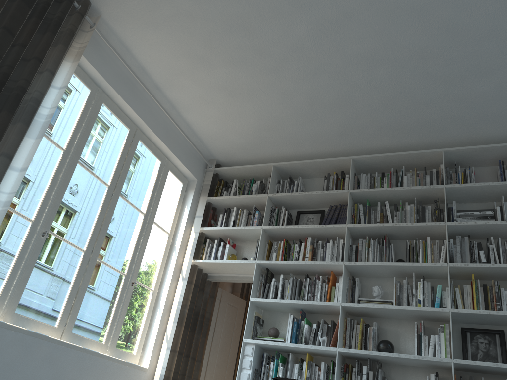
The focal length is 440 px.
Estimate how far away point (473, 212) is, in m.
3.836
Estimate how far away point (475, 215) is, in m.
3.820
